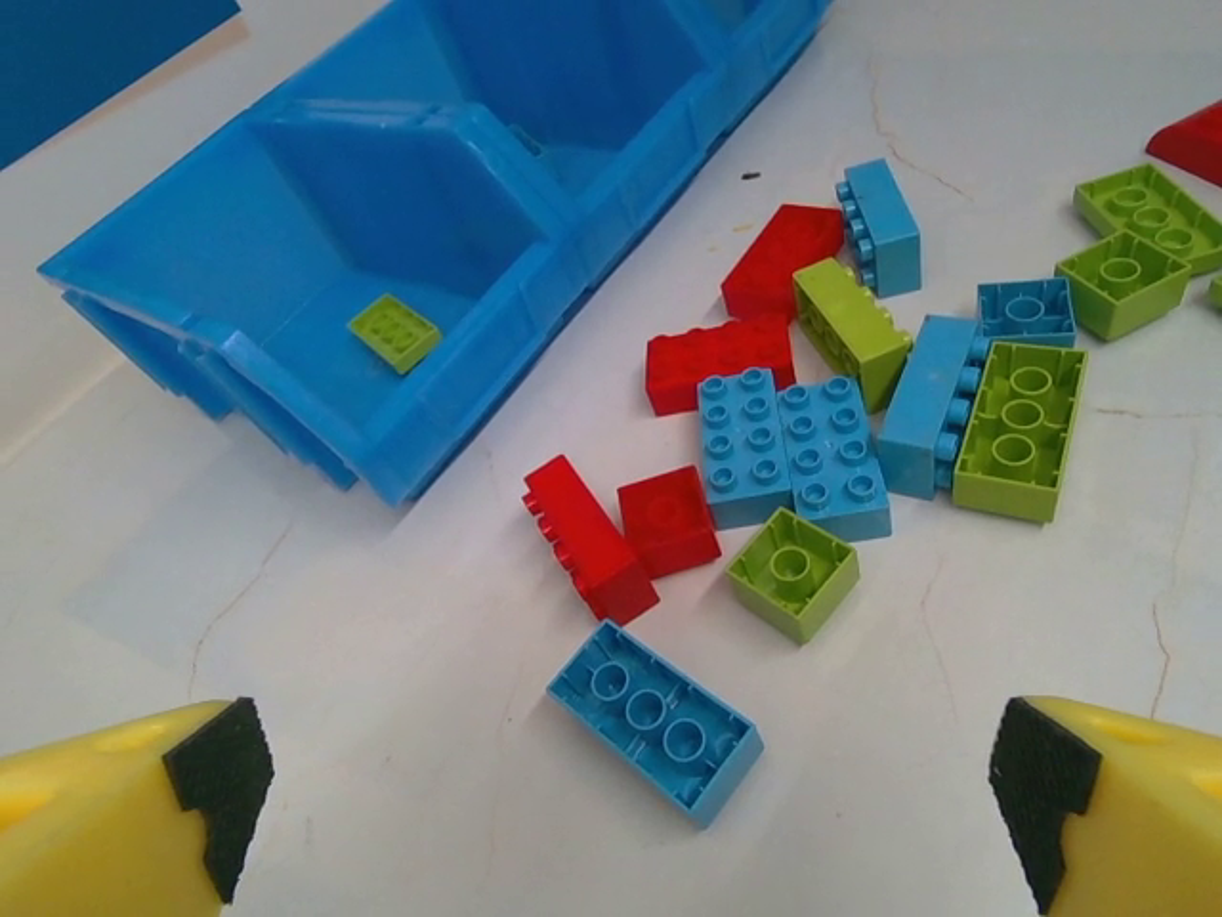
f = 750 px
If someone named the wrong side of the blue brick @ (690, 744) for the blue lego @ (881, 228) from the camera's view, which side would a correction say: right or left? right
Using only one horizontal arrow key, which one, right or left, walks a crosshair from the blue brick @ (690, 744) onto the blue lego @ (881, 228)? right
